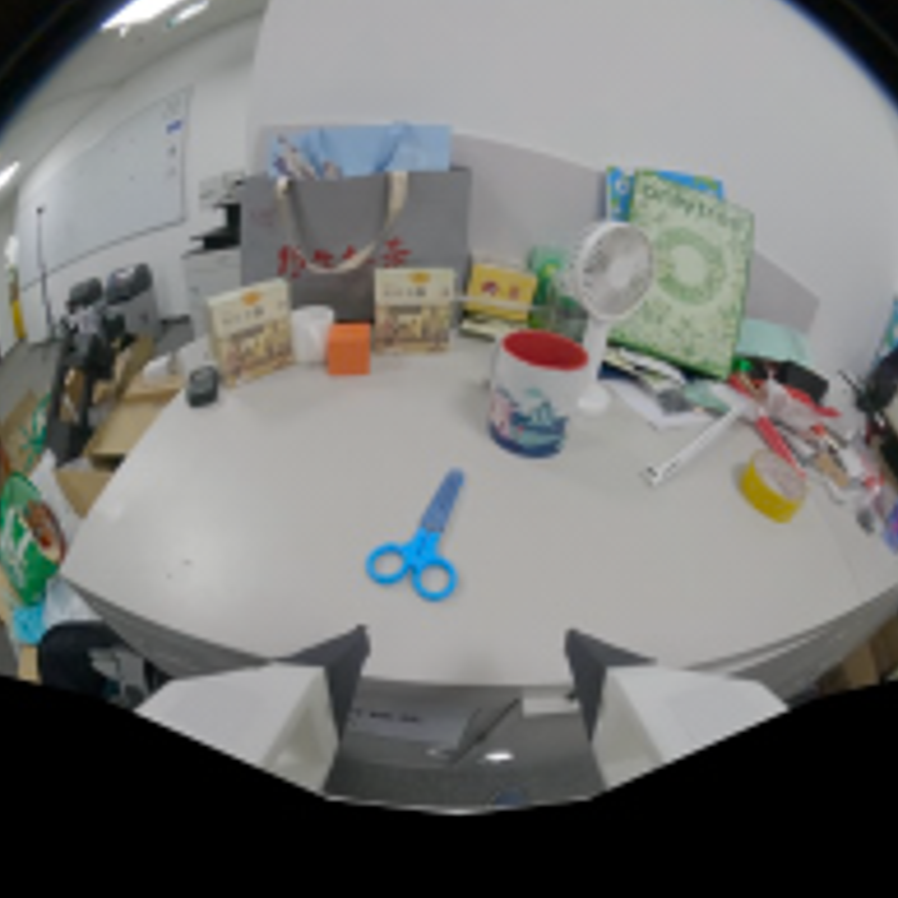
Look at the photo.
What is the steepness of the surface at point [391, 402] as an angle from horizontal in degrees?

0 degrees

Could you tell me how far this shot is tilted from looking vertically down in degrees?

51 degrees

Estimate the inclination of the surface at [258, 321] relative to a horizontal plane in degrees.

89 degrees

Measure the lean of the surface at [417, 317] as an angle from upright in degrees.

1 degree

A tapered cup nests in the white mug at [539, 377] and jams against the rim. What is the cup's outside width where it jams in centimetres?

7.7 centimeters

